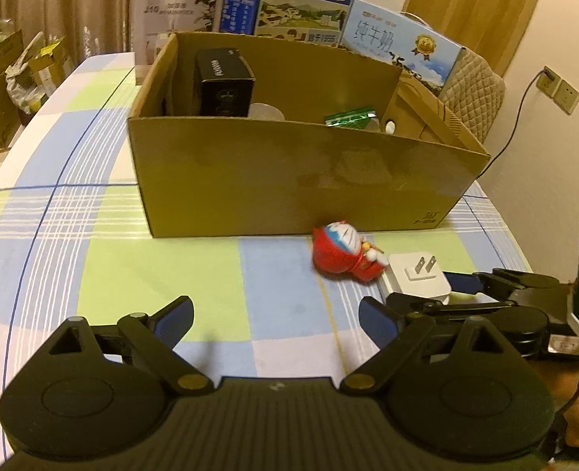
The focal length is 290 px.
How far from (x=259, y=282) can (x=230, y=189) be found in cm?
8.3

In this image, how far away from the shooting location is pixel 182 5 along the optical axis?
302 mm

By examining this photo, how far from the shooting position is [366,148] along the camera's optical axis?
0.202 metres

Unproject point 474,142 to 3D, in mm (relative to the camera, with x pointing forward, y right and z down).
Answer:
(258, 208, -102)

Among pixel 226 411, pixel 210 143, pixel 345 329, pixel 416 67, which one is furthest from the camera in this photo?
pixel 416 67

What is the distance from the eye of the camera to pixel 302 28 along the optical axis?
1.255 feet

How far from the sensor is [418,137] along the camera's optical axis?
348mm

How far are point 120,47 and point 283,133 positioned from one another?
60.27 inches

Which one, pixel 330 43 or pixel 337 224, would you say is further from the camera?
pixel 330 43

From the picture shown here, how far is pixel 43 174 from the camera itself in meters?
0.248

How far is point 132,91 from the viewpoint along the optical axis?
1.266 ft

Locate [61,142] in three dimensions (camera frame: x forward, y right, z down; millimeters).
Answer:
(285, -313, -129)

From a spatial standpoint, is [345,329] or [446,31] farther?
[446,31]

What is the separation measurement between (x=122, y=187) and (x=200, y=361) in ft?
0.662

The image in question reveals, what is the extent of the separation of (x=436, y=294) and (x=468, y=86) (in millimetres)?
795

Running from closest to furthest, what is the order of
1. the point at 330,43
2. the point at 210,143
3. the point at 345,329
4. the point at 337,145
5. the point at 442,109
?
1. the point at 210,143
2. the point at 337,145
3. the point at 345,329
4. the point at 442,109
5. the point at 330,43

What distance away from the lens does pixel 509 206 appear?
0.770 meters

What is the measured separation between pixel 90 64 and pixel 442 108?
68.1 centimetres

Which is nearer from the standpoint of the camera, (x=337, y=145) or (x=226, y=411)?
(x=226, y=411)

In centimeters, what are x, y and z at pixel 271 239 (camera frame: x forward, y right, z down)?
(27.3, -1.7, 0.3)

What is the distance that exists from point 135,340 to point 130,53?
0.692 meters

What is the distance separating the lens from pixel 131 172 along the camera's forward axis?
0.282 meters

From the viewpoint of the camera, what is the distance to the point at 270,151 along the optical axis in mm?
189
